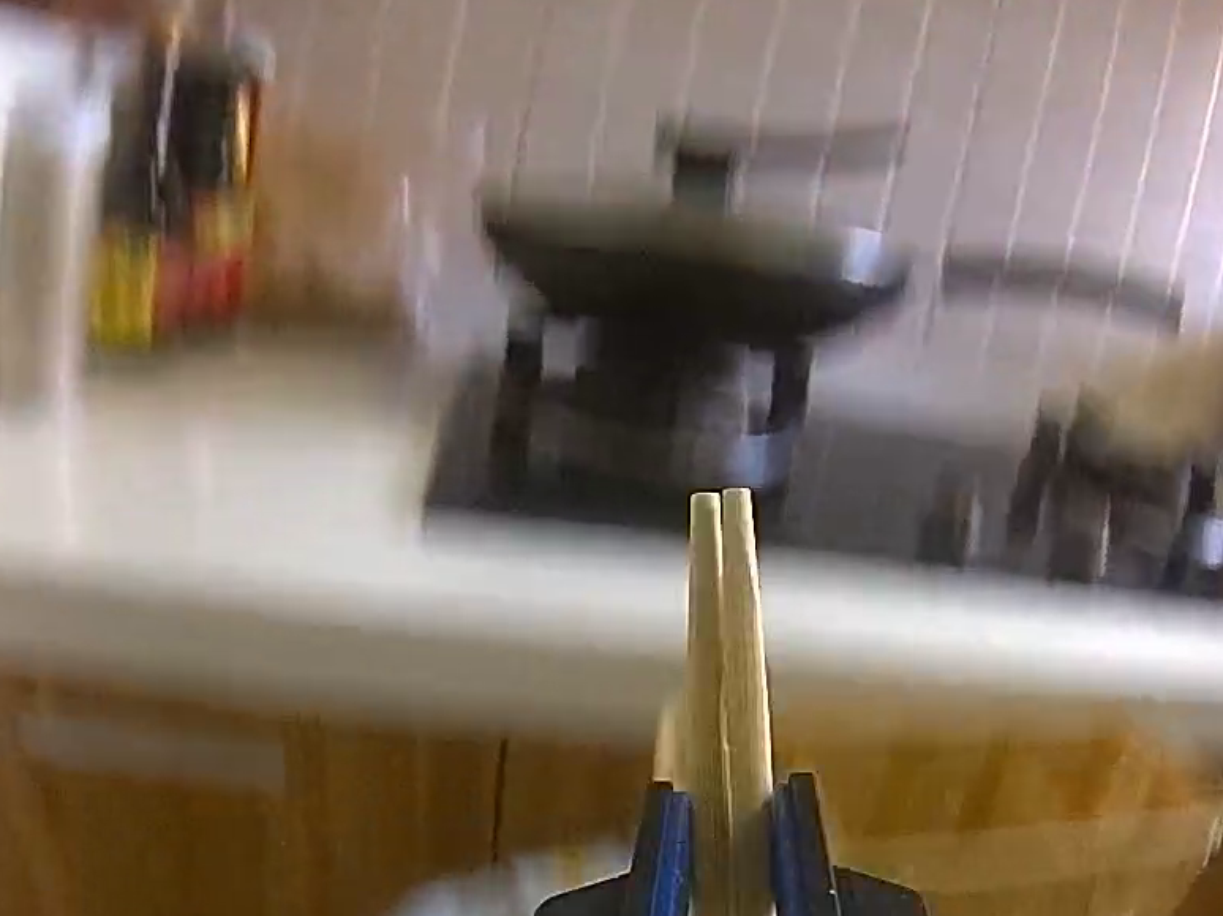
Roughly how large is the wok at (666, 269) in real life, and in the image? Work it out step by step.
Real span ≈ 26.7 cm
Opposite edges: (492, 246), (896, 301)
Apparent span = √((896 - 492)² + (301 - 246)²) = 408 px
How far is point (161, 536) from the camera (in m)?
0.398
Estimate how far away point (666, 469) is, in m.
0.614
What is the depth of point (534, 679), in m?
0.412
